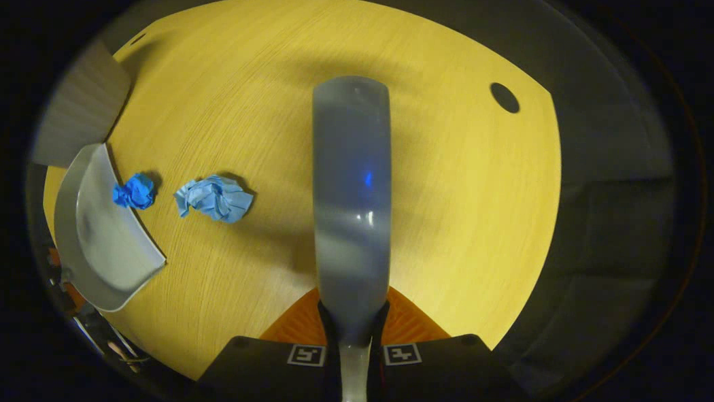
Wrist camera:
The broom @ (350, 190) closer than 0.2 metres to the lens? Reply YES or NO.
YES
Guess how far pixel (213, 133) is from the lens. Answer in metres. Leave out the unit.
0.155
